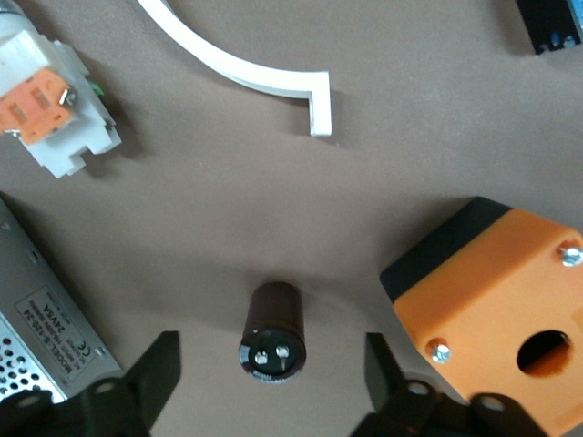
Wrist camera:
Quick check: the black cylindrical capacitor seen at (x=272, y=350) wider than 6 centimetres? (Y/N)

N

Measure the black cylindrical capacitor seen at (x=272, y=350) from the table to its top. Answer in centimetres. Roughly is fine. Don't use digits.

five centimetres

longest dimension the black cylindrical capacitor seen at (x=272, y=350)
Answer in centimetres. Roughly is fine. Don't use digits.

five centimetres

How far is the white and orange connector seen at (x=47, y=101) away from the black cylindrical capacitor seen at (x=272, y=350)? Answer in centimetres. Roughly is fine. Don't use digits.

fourteen centimetres

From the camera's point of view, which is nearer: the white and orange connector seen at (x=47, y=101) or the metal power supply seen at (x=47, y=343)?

the white and orange connector

